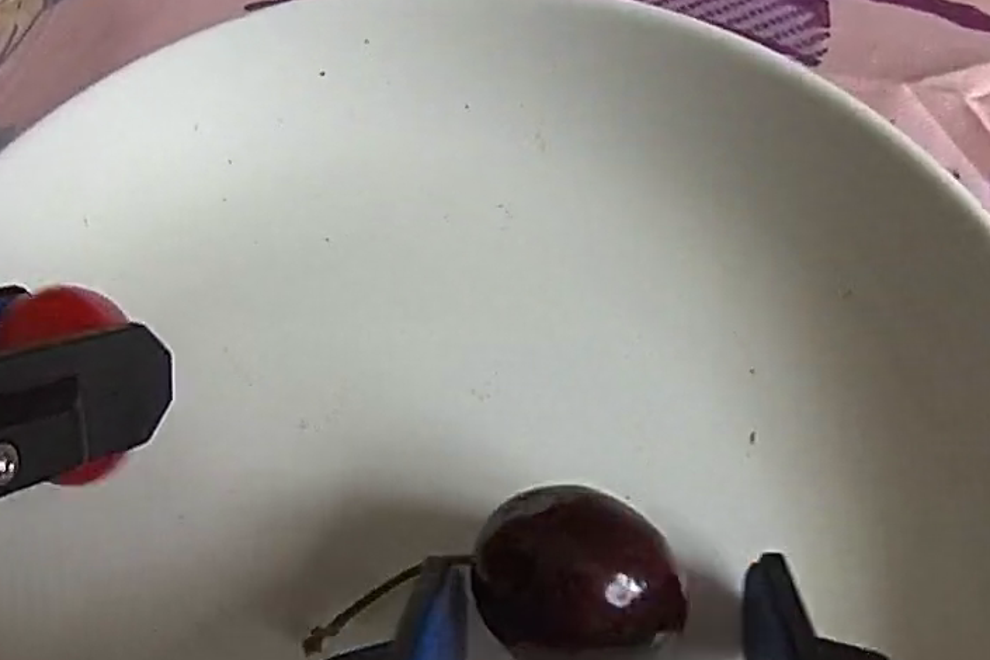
**is a 1.2 centimeters opening between the fingers wide enough for the dark cherry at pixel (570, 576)?**
No

**Is the white oval plate at pixel (447, 247) farther from the camera than the dark cherry? Answer farther if so, closer if not.**
Farther

**Considering only the image's vertical axis, to reach the dark cherry, which way does the white oval plate at pixel (447, 247) need to move?**
Down

